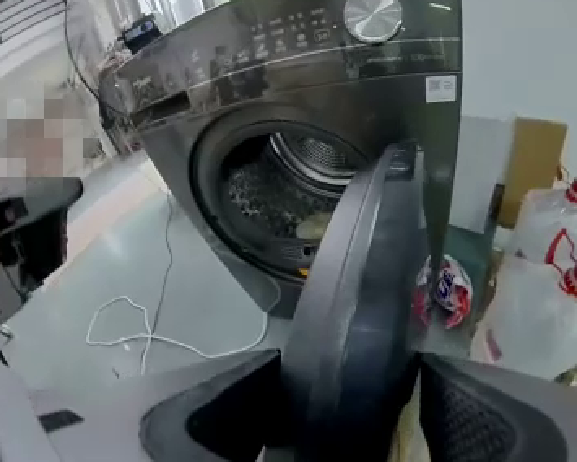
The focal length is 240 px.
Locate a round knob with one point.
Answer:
[373, 10]

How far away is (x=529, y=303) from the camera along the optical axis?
33.4 cm

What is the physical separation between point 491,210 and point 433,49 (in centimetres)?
98.4

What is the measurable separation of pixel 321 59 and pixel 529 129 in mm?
892

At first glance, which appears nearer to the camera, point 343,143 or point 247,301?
point 343,143

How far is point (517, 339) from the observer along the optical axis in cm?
35.5

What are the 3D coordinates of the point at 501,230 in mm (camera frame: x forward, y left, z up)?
(813, -922, 3)

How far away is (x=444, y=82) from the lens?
23.2 cm

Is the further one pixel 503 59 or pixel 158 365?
pixel 158 365

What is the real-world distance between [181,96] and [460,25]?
1.375ft

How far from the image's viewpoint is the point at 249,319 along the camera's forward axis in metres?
0.907

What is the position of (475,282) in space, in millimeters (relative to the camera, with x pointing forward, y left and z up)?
(715, -674, -195)

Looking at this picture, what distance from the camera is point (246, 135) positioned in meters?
0.406

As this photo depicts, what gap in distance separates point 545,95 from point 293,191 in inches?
38.35

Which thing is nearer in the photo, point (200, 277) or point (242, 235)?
point (242, 235)

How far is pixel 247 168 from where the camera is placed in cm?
77.9

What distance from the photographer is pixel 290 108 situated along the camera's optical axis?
33.2 cm

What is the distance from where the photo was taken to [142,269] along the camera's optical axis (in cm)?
134.5
